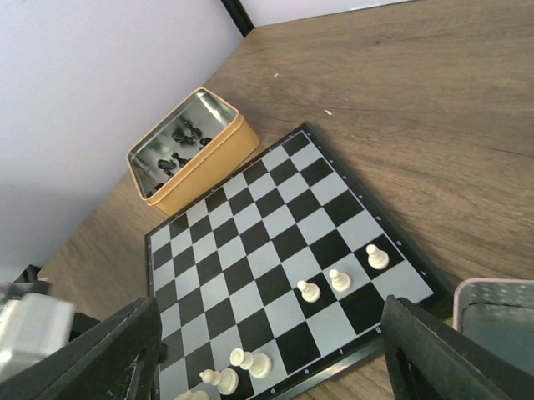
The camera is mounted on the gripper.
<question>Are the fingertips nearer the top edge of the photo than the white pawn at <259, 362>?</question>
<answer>Yes.</answer>
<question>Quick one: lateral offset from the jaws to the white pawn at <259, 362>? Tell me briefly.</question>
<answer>Probably 0.8 centimetres to the left.</answer>
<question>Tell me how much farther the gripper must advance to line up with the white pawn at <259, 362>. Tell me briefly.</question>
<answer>10.6 centimetres ahead.</answer>
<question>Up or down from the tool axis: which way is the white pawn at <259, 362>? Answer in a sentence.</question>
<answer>In gripper coordinates, pointing straight at the white pawn at <259, 362> requires the gripper to move down.</answer>
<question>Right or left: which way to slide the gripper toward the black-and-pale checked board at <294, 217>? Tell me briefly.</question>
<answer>The black-and-pale checked board at <294, 217>? right.</answer>
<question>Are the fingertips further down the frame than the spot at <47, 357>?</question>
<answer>No.</answer>
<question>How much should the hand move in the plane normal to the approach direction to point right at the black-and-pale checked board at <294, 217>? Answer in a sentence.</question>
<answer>You'd move 2.5 centimetres to the right and 9.0 centimetres down.</answer>
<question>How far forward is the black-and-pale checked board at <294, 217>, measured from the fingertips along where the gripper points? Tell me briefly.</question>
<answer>About 23.1 centimetres.</answer>
